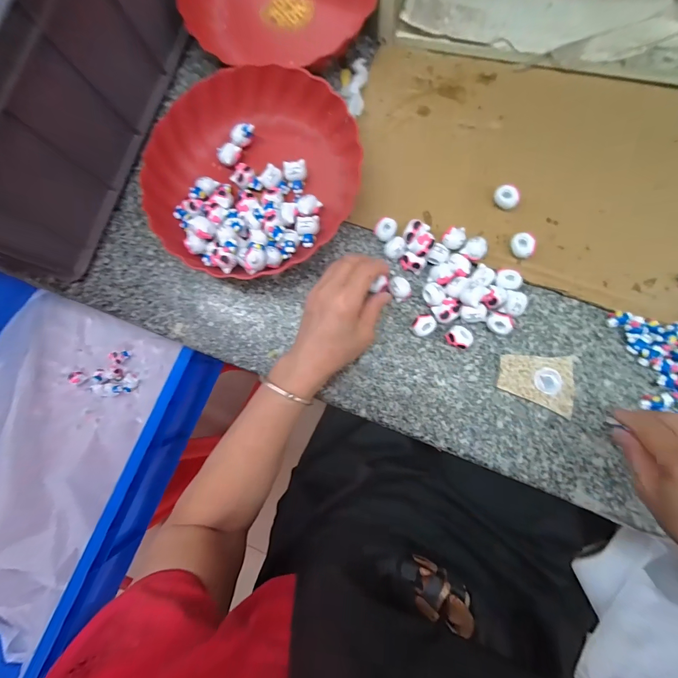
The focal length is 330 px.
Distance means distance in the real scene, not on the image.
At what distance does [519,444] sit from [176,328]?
1.309 feet

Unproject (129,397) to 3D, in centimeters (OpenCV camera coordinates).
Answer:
(-38.4, 10.5, 60.0)

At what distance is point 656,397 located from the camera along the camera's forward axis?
1.053 feet

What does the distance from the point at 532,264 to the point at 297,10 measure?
438mm

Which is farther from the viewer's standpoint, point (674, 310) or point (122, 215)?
point (122, 215)

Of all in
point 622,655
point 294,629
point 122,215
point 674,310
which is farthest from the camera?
point 622,655

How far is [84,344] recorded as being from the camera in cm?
60.8

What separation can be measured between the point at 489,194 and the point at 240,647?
0.449 meters

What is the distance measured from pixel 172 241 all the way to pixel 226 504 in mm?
279

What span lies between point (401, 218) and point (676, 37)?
35.3 centimetres

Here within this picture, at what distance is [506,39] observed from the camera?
1.232 feet

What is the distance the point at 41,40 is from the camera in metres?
0.287

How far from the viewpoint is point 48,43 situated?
0.964 ft

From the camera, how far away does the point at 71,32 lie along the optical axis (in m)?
0.308

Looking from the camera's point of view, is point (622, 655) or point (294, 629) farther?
point (622, 655)

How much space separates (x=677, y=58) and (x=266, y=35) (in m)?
0.482

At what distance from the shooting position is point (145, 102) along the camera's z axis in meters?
0.410

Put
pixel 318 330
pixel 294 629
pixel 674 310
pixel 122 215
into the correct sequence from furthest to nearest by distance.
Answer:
pixel 122 215, pixel 674 310, pixel 318 330, pixel 294 629

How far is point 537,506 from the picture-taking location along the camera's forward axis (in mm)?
415

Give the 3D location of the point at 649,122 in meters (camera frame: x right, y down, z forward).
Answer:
(0.342, -0.239, 0.354)

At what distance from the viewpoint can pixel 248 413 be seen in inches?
12.97

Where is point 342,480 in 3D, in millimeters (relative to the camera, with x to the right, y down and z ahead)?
(4, 170, 400)

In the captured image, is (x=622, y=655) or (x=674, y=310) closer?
(x=674, y=310)
